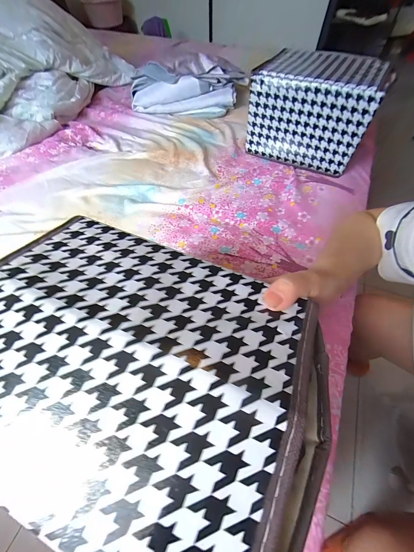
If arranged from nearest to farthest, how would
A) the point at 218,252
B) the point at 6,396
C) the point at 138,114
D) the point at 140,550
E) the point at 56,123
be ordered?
the point at 140,550 → the point at 6,396 → the point at 218,252 → the point at 56,123 → the point at 138,114

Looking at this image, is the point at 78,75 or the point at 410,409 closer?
the point at 410,409

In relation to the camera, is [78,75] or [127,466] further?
[78,75]

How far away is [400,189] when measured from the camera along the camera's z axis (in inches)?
68.12

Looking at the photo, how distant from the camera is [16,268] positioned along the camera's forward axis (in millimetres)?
178

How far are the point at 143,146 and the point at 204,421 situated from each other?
702 mm

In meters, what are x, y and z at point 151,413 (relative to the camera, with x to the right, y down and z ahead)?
(-0.032, 0.078, 0.127)

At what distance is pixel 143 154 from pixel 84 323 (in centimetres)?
59.8

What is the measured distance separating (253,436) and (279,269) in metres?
0.306

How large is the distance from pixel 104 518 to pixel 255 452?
82 millimetres

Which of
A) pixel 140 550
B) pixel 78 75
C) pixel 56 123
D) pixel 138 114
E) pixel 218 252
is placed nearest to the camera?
pixel 140 550

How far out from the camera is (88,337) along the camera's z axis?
0.145 metres

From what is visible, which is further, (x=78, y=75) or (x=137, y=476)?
(x=78, y=75)

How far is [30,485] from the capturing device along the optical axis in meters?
0.116

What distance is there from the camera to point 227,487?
0.366ft

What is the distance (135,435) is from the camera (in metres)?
0.123

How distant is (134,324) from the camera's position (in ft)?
0.497

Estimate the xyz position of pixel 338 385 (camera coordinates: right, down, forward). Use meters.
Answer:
(0.178, 0.149, 0.301)

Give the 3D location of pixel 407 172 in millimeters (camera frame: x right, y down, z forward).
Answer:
(1535, -793, 1699)

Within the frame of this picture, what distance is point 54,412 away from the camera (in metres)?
0.129

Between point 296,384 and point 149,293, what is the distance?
0.117 metres

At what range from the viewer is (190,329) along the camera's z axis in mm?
153

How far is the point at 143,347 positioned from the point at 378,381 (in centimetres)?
92.6
